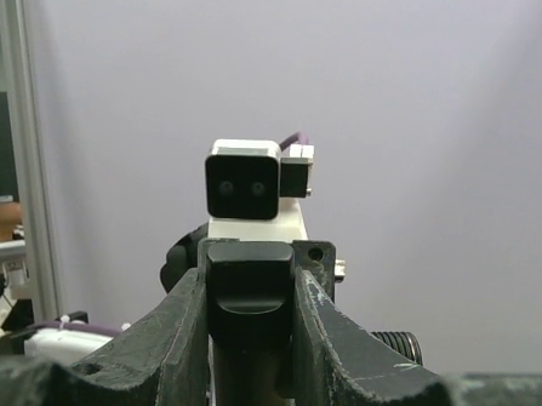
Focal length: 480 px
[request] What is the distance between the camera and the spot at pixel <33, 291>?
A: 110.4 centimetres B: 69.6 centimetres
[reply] B
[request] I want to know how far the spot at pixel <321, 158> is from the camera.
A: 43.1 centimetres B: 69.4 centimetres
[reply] B
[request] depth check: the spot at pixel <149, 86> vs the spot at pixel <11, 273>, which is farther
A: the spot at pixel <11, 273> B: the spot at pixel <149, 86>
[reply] A
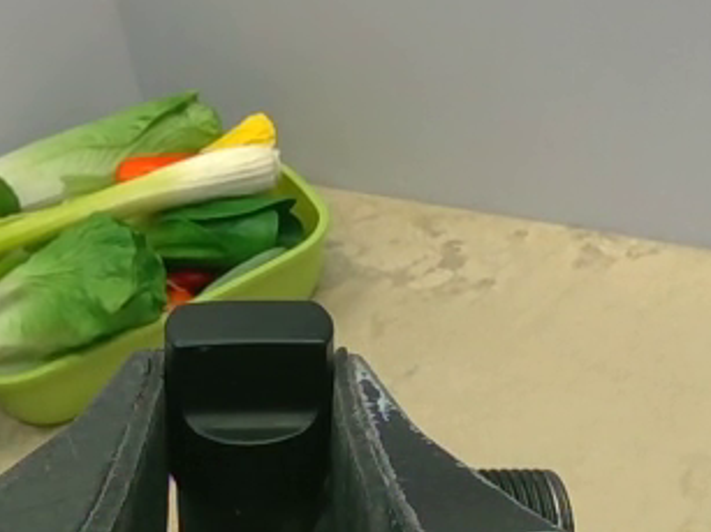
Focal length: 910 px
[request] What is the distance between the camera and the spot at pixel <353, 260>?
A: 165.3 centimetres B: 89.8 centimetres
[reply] B
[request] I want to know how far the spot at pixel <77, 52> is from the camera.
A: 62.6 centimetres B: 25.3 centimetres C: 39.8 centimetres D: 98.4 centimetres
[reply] D
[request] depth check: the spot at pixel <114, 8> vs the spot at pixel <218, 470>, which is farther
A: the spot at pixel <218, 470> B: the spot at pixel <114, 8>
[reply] B
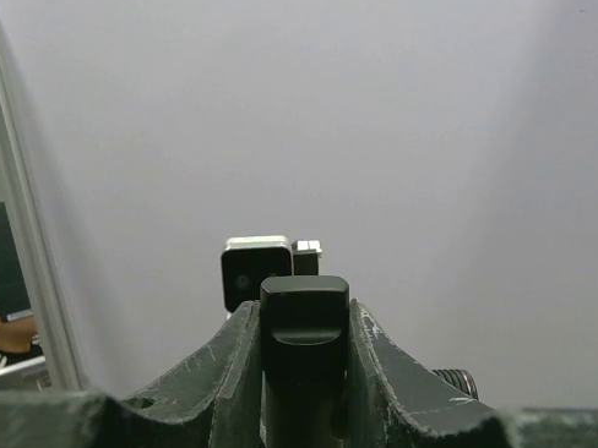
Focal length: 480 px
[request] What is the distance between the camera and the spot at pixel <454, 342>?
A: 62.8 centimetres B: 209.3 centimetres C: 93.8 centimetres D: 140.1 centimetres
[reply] A
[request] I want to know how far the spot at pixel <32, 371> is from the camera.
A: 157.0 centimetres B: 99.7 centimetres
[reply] B
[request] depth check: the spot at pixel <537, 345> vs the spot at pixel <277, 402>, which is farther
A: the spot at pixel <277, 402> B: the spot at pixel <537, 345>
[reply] B
